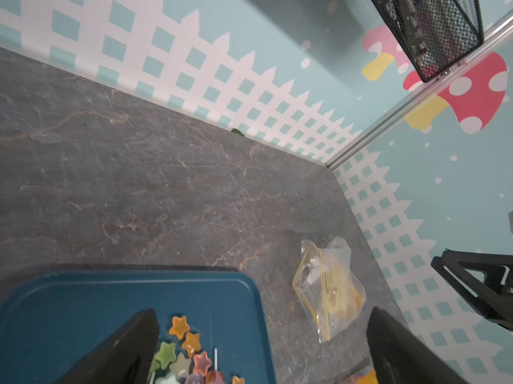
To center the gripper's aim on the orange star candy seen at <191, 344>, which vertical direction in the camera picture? down
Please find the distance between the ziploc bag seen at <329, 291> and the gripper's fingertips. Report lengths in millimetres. 384
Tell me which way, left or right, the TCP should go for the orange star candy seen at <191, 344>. left
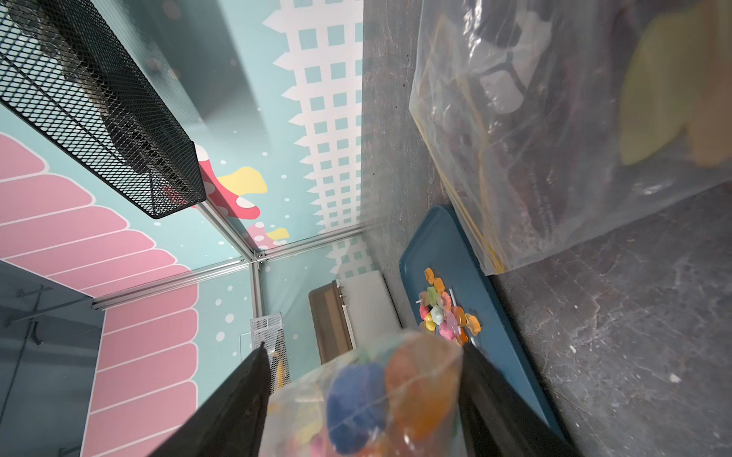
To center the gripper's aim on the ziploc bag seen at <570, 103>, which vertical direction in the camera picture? up
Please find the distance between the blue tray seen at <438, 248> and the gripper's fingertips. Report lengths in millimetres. 258
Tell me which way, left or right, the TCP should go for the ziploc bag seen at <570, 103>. right
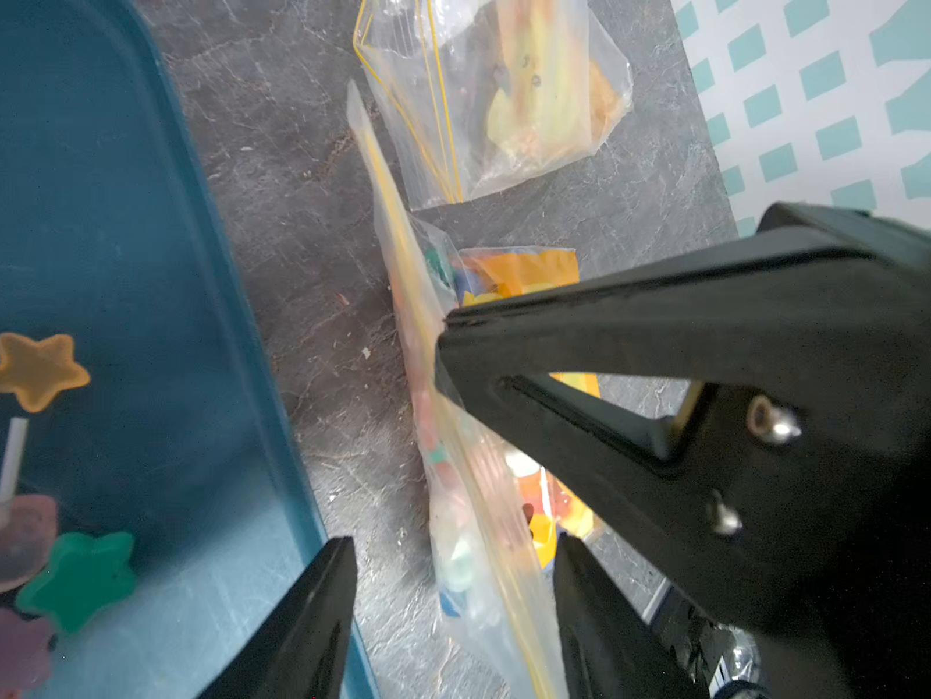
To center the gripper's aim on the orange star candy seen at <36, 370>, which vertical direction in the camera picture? up
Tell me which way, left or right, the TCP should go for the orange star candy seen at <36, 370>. left
